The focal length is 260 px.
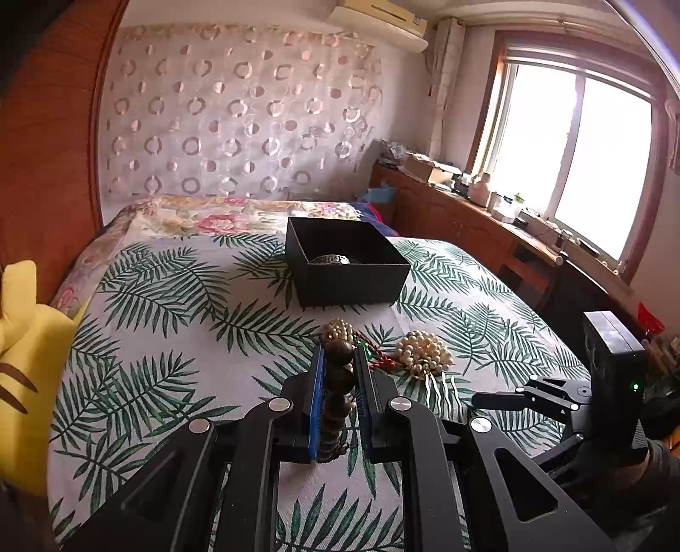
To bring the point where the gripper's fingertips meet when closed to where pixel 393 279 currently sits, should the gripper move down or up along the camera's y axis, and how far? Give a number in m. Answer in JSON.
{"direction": "up", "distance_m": 0.046}

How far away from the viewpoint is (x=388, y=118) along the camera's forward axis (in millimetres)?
1986

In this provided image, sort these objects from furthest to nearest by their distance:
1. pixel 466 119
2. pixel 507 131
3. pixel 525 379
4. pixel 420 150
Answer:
pixel 420 150 > pixel 466 119 > pixel 507 131 > pixel 525 379

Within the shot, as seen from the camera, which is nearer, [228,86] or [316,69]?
[228,86]

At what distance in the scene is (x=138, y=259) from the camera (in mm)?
292

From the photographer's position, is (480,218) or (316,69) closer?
(480,218)

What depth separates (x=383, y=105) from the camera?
1897 millimetres

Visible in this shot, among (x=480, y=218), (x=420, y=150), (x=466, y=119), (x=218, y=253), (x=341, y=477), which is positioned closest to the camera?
(x=341, y=477)

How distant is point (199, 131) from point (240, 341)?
1998 mm

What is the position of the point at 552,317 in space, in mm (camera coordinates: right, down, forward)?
(719, 96, 664)

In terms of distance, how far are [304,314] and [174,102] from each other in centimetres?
206.8

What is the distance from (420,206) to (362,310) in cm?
171.7

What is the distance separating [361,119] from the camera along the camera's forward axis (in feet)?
6.25

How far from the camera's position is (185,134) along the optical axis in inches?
57.00

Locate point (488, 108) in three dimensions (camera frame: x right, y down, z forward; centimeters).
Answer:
(117.7, -142.9, 145.1)

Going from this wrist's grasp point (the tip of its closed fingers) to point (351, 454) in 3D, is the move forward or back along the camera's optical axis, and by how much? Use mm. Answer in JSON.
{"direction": "forward", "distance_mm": 32}

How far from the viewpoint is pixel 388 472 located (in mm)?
154

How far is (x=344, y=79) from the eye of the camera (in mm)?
1634

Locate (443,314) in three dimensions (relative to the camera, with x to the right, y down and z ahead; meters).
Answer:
(0.140, 0.035, 0.332)

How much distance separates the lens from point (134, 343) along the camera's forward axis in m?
0.19

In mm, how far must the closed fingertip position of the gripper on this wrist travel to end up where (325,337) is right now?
123

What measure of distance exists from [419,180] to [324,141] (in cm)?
84.8

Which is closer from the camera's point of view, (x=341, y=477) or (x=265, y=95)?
(x=341, y=477)

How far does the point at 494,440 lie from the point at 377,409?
0.04 meters

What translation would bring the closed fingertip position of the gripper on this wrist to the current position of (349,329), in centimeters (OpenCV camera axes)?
(1.0, 0.6, 13.1)

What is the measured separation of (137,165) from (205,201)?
3.177ft

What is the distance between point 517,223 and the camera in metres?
1.36
